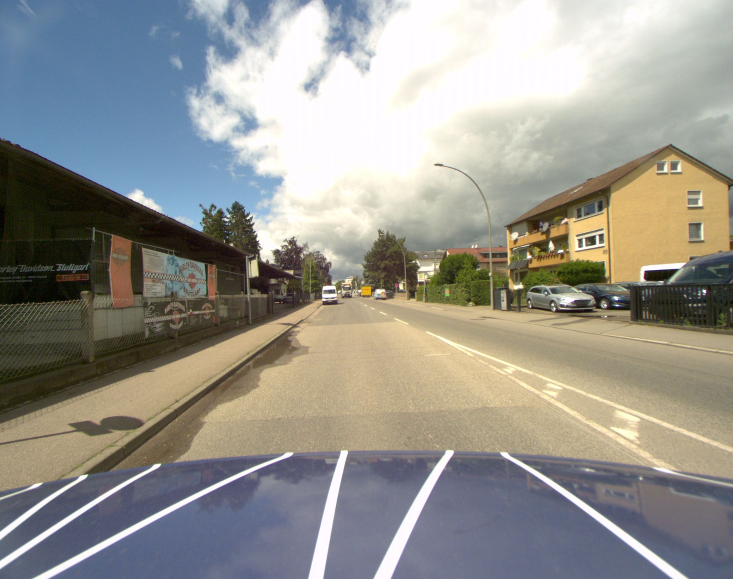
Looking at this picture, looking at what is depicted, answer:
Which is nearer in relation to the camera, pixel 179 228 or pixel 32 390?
pixel 32 390

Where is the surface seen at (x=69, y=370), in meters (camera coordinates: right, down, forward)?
(-5.88, 1.60, 5.71)

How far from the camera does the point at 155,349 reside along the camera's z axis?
7.21 m

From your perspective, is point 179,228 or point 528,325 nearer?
point 179,228

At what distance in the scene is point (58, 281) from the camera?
632 cm

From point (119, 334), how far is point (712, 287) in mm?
17644

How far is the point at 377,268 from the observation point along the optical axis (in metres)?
60.5

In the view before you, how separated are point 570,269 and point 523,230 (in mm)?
12882

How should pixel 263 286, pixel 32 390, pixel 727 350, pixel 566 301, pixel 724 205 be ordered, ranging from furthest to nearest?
pixel 263 286
pixel 724 205
pixel 566 301
pixel 727 350
pixel 32 390

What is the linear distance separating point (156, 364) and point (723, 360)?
41.1 feet

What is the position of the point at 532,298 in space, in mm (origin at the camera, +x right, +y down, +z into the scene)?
(10176, 577, 20147)

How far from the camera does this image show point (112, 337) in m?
7.12

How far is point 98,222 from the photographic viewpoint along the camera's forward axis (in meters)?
11.9

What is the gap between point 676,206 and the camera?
89.4 ft

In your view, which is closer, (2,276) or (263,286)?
(2,276)

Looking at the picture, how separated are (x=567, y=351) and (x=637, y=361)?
1.30m

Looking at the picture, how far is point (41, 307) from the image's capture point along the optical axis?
6.28 metres

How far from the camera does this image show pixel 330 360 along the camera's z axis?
7716 mm

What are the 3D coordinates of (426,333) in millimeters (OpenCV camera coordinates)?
(2170, 1656, 11858)

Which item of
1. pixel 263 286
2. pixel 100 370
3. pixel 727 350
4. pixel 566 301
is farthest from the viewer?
pixel 263 286

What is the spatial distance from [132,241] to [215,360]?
10.7 meters

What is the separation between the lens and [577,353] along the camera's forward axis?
7998 mm

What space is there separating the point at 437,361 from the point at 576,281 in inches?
987
